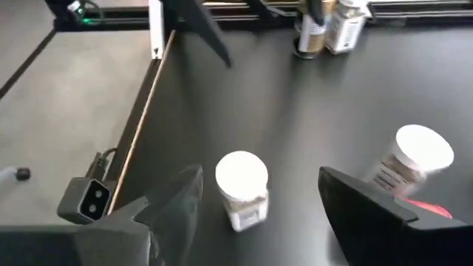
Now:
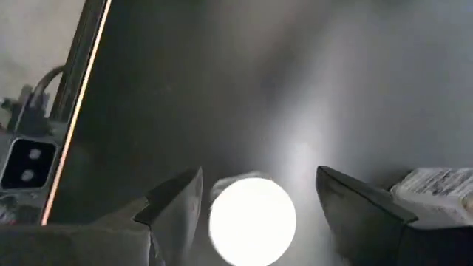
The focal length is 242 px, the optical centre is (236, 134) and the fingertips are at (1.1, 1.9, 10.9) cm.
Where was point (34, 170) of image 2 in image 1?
[96, 205]
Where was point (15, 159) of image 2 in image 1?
[88, 195]
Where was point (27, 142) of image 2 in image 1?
[96, 185]
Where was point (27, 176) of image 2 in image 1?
[92, 209]
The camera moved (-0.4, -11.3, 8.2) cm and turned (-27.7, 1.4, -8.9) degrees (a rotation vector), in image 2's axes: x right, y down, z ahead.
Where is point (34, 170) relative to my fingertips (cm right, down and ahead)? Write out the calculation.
Match in image 1: (96, 205)
Lens distortion: small
With the camera's turn undone = (96, 205) rotated by (27.7, -1.4, 8.9) degrees = (88, 63)
Shift in y = 63 - 170 = -107 px
Pixels from centre = 63 - 134 = -71 px
Depth = (focal length * move down - pixels from centre * move ahead) / shift = (242 * (-11.3) - (-71) * 8.2) / (-107) = (-2734.6 - (-582.2)) / (-107) = -2152.4 / (-107) = 20.1 cm
Right of the camera ≈ -17.1 cm
Down from the camera ≈ 3.0 cm
Offset = (right, down, depth) - fingertips = (-17.1, 3.0, 20.1) - (1.1, 1.9, 10.9) = (-18.2, 1.1, 9.2) cm
Between the fingers? no
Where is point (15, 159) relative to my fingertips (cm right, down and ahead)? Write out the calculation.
Match in image 1: (88, 195)
Lens distortion: small
With the camera's turn undone = (88, 195) rotated by (27.7, -1.4, 8.9) degrees = (78, 51)
Shift in y = 51 - 159 = -108 px
Pixels from centre = 51 - 134 = -83 px
Depth = (focal length * move down - pixels from centre * move ahead) / shift = (242 * (-11.3) - (-83) * 8.2) / (-108) = (-2734.6 - (-680.6)) / (-108) = -2054 / (-108) = 19.0 cm
Right of the camera ≈ -17.6 cm
Down from the camera ≈ 2.0 cm
Offset = (right, down, depth) - fingertips = (-17.6, 2.0, 19.0) - (1.1, 1.9, 10.9) = (-18.7, 0.1, 8.1) cm
Between the fingers? no
